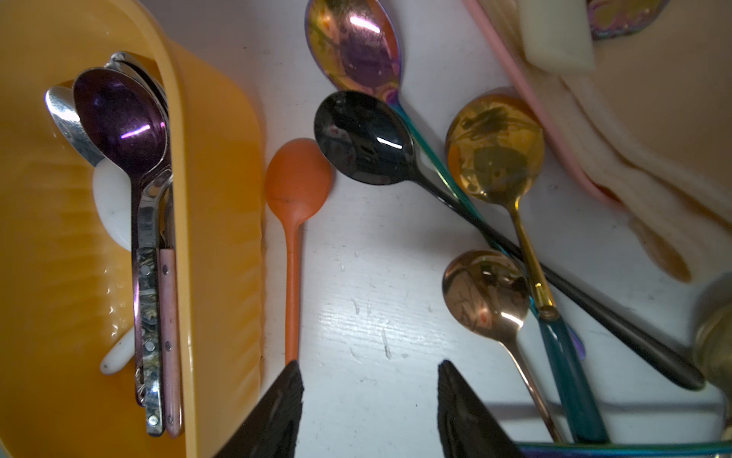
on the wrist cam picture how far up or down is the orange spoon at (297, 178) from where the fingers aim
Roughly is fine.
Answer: 2 inches up
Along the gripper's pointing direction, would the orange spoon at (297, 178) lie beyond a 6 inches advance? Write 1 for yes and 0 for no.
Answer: 0
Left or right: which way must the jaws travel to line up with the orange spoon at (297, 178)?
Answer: left
